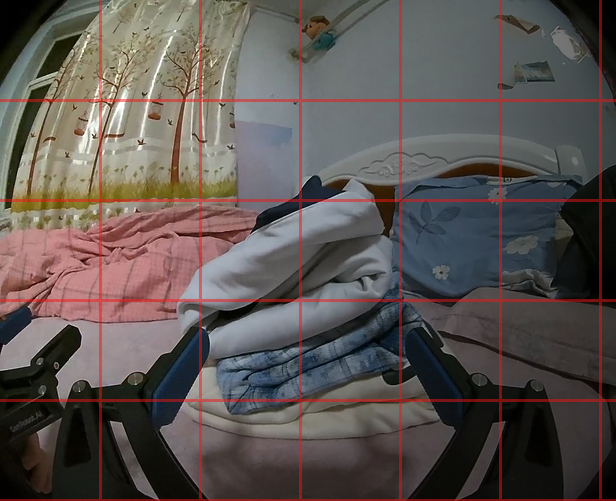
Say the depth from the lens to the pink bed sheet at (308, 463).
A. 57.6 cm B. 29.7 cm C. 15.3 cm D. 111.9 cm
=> C
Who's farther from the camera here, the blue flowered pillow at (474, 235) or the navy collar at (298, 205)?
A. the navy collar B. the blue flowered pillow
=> B
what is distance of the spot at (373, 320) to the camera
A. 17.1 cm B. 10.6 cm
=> A
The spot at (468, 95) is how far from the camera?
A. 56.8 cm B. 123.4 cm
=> A
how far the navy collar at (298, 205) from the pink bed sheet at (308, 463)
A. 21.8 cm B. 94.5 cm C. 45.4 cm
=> A
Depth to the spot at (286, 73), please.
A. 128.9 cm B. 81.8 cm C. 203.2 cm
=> A
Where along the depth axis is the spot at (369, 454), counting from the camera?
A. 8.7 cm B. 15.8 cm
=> B
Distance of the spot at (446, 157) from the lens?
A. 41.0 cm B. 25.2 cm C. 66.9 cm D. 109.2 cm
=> C
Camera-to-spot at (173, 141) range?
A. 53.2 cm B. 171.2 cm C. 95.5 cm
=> C
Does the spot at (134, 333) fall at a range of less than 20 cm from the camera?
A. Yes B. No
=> B
